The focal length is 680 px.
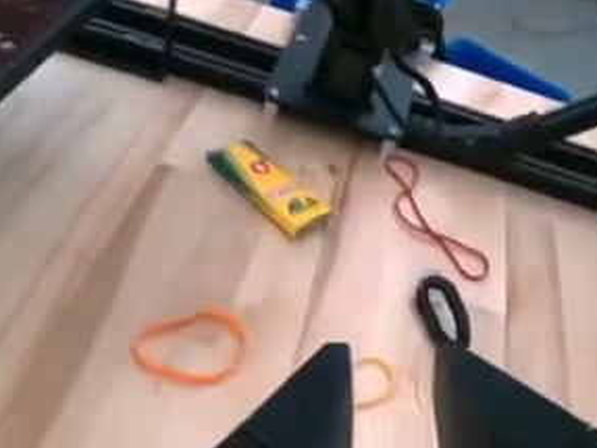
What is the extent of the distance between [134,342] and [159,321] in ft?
0.071

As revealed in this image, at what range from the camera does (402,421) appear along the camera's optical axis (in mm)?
392

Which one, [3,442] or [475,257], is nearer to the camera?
[3,442]

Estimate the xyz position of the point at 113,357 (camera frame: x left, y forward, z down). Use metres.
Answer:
(0.105, 0.384, 0.076)

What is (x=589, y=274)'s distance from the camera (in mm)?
530

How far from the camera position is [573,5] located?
3.240m

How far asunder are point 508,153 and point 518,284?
136 mm

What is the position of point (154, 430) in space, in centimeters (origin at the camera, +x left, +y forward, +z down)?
(7.6, 35.6, 11.0)

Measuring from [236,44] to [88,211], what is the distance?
0.242 meters

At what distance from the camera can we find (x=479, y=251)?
0.519 m

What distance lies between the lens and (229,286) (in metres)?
0.442

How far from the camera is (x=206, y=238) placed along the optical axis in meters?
0.468

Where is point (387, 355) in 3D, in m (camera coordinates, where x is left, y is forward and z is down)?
(-0.058, 0.426, 0.084)

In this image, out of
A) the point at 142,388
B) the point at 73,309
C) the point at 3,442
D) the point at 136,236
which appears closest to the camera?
the point at 3,442

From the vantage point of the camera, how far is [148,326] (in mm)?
405

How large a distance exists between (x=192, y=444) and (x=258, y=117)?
0.312 metres

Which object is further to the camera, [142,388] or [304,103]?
[304,103]

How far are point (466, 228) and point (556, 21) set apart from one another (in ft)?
9.387

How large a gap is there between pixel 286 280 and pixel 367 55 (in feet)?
0.722

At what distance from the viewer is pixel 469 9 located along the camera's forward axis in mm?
2925

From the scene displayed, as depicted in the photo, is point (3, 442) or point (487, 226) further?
point (487, 226)

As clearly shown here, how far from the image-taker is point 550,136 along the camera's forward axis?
56.3cm

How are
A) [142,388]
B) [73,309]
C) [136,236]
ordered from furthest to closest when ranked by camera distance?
[136,236], [73,309], [142,388]
